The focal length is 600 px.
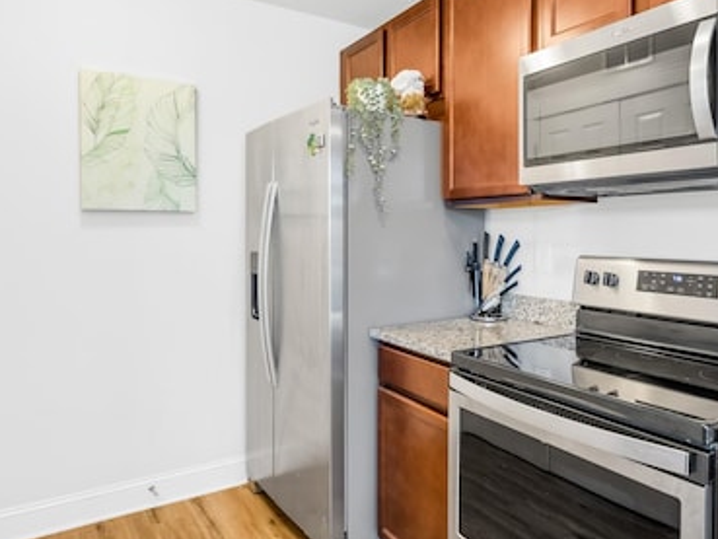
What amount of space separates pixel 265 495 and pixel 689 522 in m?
2.27

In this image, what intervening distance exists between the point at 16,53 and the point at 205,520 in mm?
2158

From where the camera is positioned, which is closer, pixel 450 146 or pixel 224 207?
pixel 450 146

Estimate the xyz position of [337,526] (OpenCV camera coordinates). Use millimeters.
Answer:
(-68, 961, 2322)

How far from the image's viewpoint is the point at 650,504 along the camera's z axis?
1237mm

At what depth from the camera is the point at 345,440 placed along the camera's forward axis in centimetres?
232

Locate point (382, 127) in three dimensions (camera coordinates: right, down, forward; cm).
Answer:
(10, -55, 227)

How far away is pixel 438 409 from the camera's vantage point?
202cm

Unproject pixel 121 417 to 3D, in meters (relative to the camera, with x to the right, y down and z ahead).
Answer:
(-1.07, 0.67, 2.91)

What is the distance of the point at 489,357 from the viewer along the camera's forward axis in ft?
5.79

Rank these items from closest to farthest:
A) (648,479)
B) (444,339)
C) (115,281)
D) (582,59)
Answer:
(648,479) → (582,59) → (444,339) → (115,281)

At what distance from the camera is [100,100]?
9.00 feet

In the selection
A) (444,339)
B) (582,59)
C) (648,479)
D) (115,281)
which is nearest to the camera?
(648,479)

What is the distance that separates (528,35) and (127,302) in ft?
6.89

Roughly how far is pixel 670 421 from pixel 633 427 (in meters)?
0.10

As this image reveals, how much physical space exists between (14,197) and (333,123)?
1421 millimetres

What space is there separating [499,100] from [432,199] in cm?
50

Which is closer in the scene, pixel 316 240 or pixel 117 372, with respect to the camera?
pixel 316 240

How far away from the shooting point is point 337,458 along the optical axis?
2304mm

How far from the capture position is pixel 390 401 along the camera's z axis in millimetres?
2285

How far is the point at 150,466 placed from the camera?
2979 millimetres

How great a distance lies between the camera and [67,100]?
2.72m

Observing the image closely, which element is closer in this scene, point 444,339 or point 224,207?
point 444,339
